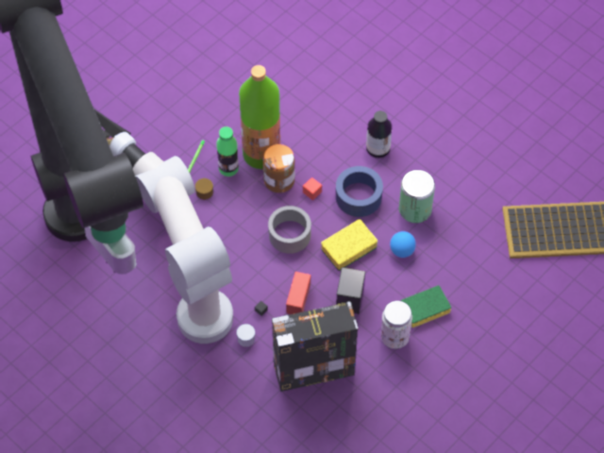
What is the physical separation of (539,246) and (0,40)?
137.8 cm

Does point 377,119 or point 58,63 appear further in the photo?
point 377,119

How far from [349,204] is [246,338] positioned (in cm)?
39.3

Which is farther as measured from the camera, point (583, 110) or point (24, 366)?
point (583, 110)

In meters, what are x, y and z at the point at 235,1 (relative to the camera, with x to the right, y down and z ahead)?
(-0.163, -0.550, 3.739)

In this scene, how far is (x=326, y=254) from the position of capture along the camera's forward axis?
11.014ft

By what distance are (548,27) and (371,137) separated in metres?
0.581

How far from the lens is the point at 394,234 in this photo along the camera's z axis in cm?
334.6

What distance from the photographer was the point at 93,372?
321.8 centimetres

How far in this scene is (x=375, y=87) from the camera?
360.3 cm

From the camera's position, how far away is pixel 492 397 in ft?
10.457

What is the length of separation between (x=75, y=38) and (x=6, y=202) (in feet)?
1.583

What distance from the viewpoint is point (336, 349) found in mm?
3088

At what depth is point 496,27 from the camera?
3696 millimetres

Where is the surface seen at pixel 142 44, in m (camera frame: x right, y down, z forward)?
(-0.384, -0.436, 3.669)

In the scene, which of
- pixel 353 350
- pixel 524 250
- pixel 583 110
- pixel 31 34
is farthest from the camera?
pixel 583 110

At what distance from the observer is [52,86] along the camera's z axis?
8.899 ft
